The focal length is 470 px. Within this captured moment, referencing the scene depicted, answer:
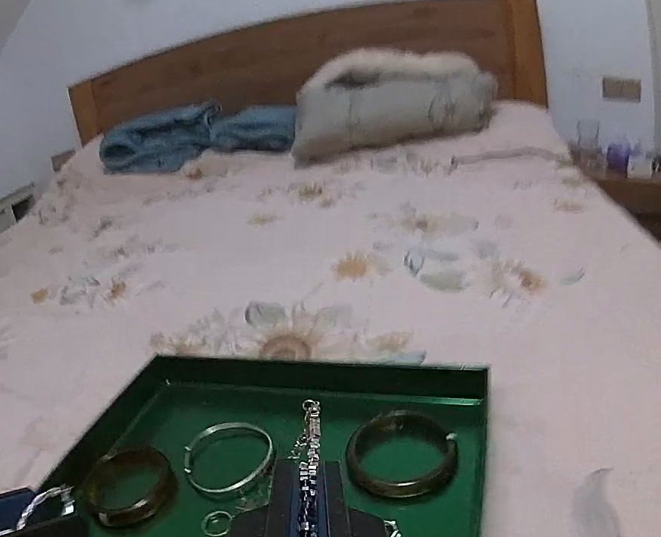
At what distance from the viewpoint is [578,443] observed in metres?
0.274

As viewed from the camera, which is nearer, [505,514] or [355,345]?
[505,514]

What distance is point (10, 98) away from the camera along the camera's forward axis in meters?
1.832

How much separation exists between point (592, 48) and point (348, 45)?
890 mm

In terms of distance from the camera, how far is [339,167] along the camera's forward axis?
1.150m

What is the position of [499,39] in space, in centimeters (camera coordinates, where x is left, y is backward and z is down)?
(-57.8, -140.8, -80.9)

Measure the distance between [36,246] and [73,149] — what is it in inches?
40.57

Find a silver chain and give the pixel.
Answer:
[311,463]

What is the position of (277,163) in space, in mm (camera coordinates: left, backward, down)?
(148, -1313, -303)

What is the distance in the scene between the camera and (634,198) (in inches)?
47.28

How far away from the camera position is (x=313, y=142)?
1196 mm

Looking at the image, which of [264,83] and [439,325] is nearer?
[439,325]

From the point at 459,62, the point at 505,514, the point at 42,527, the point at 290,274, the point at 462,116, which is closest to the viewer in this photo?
the point at 42,527

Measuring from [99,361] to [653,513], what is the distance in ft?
1.768

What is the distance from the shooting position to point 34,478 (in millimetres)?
308

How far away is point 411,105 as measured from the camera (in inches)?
44.33

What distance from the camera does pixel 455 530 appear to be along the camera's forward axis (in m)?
0.237

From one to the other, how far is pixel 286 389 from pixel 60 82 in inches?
81.68
